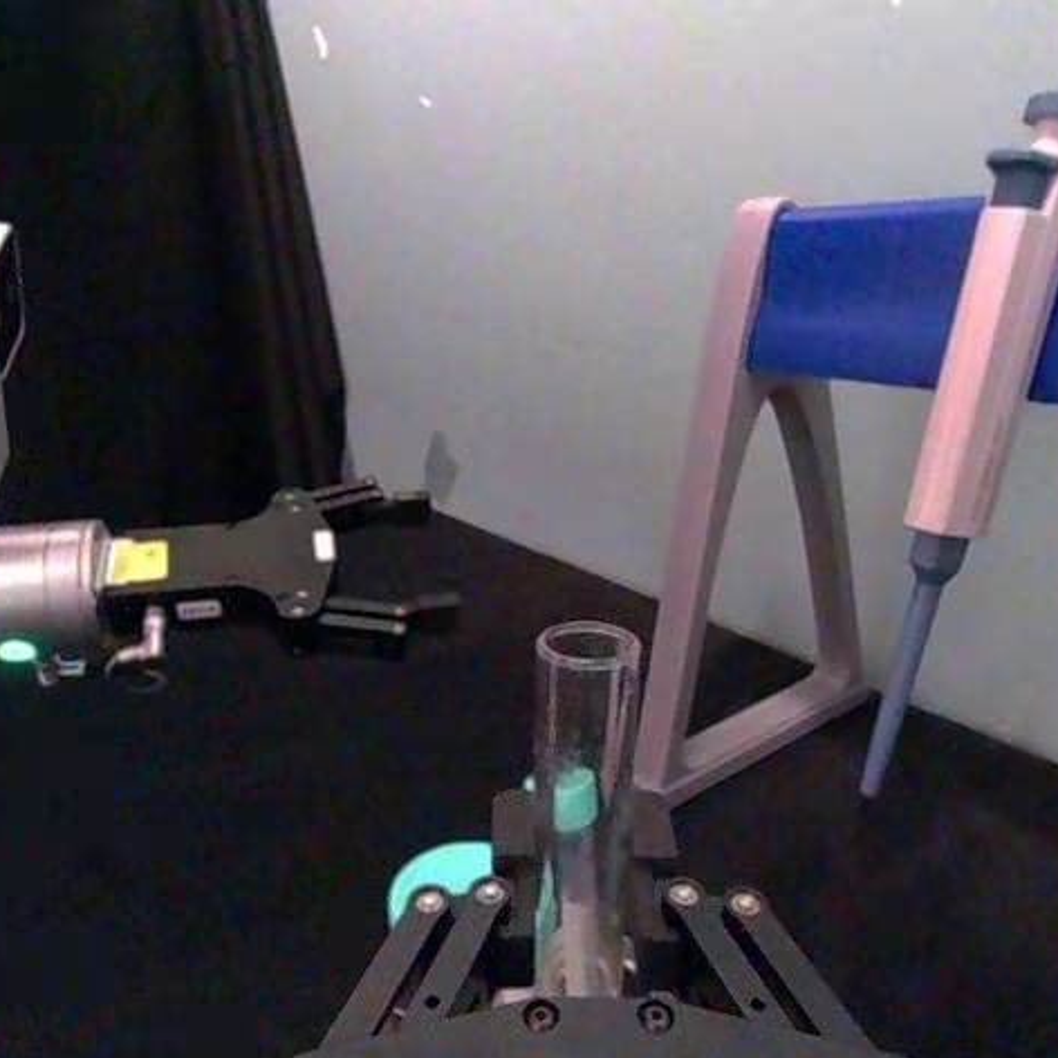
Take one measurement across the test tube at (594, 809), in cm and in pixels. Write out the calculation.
Physical size ≈ 1.4 cm
Endpoints: (536, 809), (626, 809)
Apparent size = 626 - 536 = 90 px
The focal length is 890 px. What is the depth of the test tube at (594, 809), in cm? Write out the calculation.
Distance from the camera = focal length * physical size / apparent size = 890 * 1.4 / 90 = 13.8 cm
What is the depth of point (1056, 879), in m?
0.36
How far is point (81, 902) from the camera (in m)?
0.38
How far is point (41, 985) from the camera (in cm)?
34.1
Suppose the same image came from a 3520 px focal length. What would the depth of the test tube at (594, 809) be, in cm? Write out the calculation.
Distance from the camera = focal length * physical size / apparent size = 3520 * 1.4 / 90 = 54.8 cm
